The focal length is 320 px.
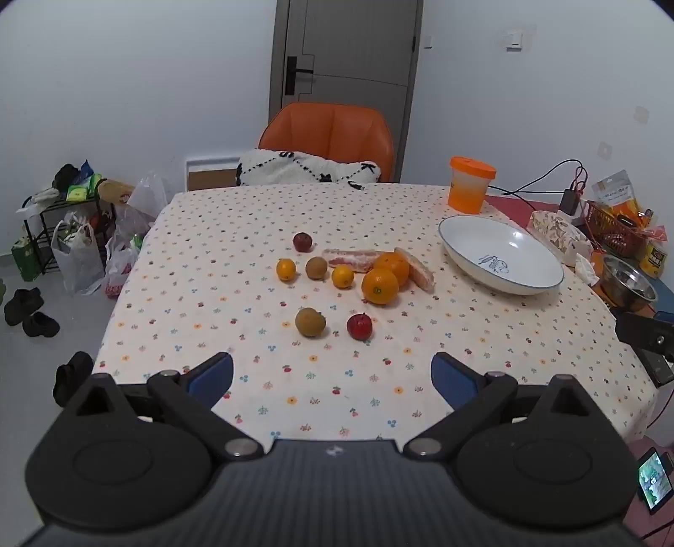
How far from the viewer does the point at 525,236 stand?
1.497ft

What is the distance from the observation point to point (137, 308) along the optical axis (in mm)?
294

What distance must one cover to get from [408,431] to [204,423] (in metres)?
0.190

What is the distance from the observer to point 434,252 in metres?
0.449

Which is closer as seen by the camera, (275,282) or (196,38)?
(275,282)

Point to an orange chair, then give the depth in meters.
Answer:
[328, 138], 1.048 meters

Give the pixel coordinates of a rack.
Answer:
(71, 204)

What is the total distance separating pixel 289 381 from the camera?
0.812 feet

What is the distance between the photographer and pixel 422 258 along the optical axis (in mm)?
430

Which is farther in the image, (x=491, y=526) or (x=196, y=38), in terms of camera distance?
(x=196, y=38)

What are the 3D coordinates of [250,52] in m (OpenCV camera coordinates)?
(-0.453, -1.236, 1.319)

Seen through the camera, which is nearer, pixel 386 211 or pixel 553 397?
pixel 553 397

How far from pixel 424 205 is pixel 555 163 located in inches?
28.67

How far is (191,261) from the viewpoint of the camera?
377mm

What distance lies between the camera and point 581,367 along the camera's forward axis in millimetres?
270

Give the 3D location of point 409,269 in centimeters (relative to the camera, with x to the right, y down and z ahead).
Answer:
(8.9, -1.5, 36.5)

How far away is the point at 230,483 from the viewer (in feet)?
0.154

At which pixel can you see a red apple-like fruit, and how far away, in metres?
(359, 326), 0.286 metres

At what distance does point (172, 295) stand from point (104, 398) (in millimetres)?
271

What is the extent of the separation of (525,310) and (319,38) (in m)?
1.742

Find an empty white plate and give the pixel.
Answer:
[458,248]
